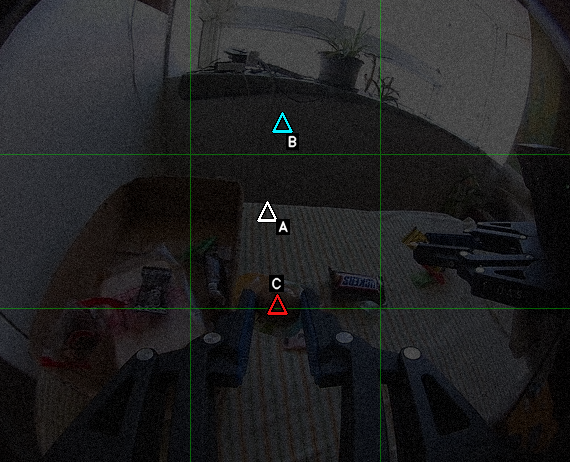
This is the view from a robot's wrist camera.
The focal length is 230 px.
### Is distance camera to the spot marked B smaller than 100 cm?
Yes.

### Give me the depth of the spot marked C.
Roughly 11.4 cm from the viewpoint.

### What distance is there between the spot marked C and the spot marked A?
About 23.3 cm apart.

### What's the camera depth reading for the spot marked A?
33.6 cm, roughly.

